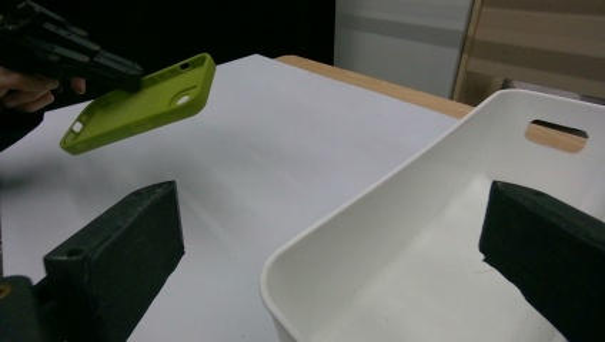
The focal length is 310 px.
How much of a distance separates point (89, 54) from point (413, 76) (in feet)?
5.102

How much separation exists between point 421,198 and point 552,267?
0.163 meters

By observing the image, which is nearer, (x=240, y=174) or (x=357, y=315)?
(x=357, y=315)

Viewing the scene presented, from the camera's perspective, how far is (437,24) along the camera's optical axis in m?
1.390

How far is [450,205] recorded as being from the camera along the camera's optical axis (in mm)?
282

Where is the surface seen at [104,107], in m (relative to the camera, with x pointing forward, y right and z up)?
(0.315, -0.201, 0.064)

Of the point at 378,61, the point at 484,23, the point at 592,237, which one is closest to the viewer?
the point at 592,237

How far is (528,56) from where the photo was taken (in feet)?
3.987

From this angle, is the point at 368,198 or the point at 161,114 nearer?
the point at 368,198

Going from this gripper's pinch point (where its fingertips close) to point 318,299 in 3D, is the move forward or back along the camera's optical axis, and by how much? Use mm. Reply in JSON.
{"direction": "forward", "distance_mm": 69}

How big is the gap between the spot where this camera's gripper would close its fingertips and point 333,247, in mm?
66

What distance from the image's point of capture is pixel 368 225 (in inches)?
7.38

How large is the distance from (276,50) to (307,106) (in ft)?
3.073

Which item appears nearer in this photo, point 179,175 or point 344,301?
point 344,301

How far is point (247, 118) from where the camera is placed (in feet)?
1.509

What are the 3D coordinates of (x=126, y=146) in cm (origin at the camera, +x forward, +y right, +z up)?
(41.5, -23.6, 3.3)

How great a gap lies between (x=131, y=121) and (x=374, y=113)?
315 mm

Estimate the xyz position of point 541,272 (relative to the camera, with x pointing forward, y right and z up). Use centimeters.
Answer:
(7.5, 5.8, -2.5)

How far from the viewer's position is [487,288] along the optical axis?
218 mm

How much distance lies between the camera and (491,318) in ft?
0.659

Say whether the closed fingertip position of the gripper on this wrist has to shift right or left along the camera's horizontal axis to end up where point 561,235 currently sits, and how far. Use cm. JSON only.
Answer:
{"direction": "right", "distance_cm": 4.9}

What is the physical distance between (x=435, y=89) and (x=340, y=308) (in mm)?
1552

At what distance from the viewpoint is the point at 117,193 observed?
1.092 ft

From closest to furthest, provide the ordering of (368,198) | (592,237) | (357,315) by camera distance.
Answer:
1. (592,237)
2. (368,198)
3. (357,315)

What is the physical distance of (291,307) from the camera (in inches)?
6.43

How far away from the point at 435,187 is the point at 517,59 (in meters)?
1.349

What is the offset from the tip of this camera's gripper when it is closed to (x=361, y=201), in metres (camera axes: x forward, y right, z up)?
(0.056, 0.024, -0.010)
